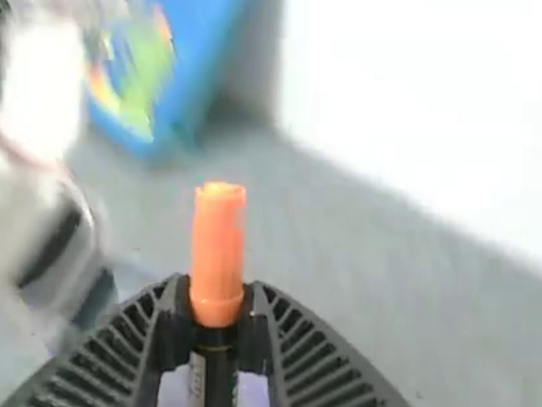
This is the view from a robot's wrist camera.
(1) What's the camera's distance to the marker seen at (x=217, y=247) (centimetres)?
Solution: 11.9 cm, roughly.
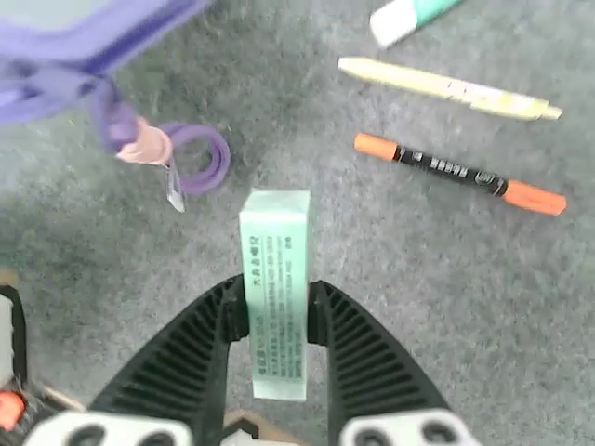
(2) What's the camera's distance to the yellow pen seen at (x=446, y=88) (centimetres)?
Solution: 27.2 cm, roughly.
